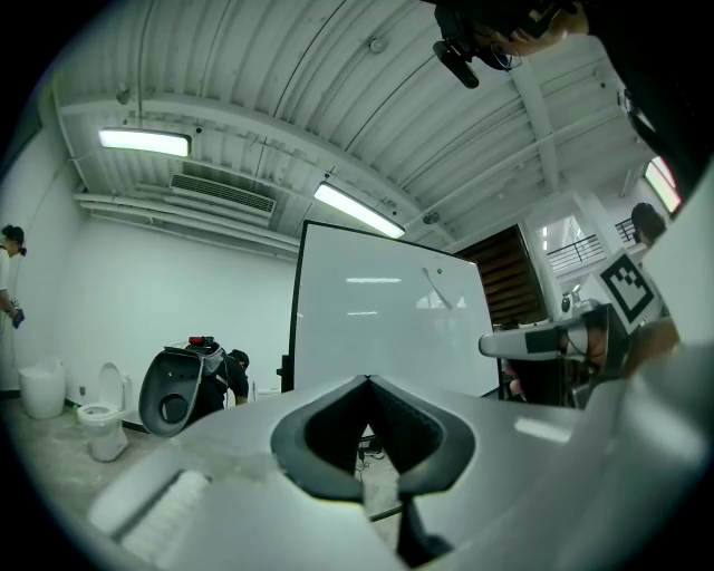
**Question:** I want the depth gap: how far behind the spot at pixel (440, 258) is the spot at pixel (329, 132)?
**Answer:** Approximately 0.218 meters

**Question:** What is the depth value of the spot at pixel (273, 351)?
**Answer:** Approximately 2.087 meters

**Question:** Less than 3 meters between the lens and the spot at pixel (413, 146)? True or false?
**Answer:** True

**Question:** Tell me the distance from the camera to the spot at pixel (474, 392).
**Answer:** Approximately 0.709 meters

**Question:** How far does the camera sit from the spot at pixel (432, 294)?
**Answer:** Approximately 0.816 meters

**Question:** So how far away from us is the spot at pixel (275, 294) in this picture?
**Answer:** Approximately 2.240 meters

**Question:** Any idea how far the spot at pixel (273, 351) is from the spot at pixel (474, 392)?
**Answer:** Approximately 2.279 meters

